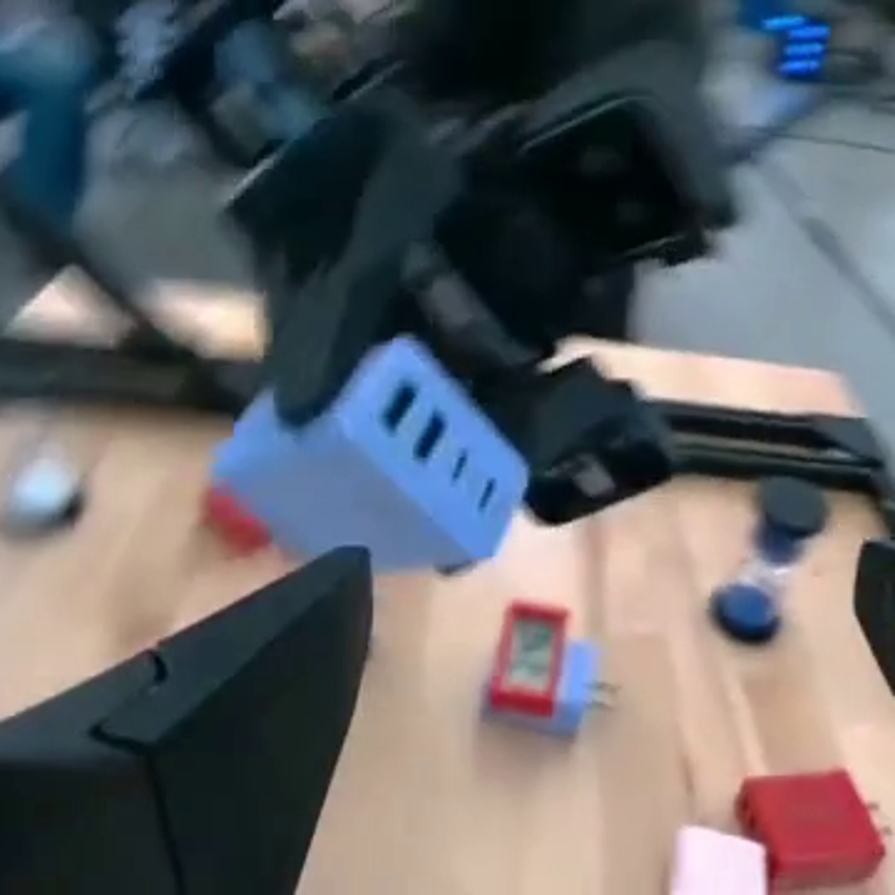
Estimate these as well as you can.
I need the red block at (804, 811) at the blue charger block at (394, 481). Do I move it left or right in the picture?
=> left
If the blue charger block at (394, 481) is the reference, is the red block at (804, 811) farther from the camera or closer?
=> farther
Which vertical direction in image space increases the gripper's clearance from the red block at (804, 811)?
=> up
